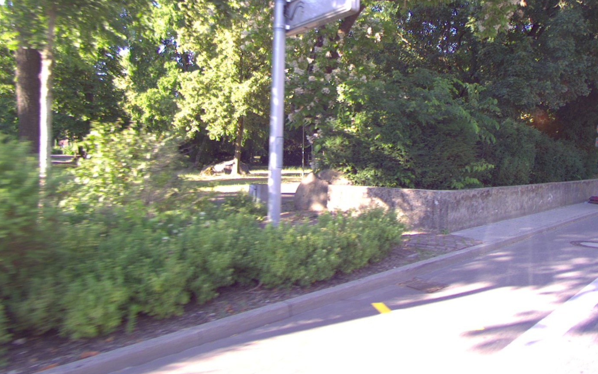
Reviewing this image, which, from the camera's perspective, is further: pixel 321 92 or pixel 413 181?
pixel 321 92

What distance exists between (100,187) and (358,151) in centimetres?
575

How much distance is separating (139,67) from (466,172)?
29.6 m

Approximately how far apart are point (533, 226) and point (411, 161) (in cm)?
293

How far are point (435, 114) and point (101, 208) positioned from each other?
287 inches

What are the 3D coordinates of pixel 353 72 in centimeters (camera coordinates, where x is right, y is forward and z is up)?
(153, 1186, 312)

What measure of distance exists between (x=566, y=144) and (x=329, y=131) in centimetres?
1185

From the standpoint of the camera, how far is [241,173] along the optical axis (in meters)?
25.0

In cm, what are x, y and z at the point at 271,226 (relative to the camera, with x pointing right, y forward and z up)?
(-50, 791, -69)

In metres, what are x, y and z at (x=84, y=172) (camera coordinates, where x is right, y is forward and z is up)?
(-3.11, 6.25, 0.21)

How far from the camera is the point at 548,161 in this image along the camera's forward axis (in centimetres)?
1671

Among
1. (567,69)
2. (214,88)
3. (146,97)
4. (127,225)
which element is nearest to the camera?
(127,225)

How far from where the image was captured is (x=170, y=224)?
537cm

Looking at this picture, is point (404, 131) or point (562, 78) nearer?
point (404, 131)

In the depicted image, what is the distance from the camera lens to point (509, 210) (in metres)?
10.3

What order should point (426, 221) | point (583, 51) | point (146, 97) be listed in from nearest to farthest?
1. point (426, 221)
2. point (583, 51)
3. point (146, 97)

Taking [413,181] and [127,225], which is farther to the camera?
[413,181]

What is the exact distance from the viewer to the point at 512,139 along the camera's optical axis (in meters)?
14.1

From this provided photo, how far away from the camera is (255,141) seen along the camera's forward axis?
3523 cm

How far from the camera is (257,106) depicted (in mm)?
21634

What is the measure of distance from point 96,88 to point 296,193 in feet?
85.7

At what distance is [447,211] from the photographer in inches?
330

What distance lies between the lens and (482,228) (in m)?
8.81
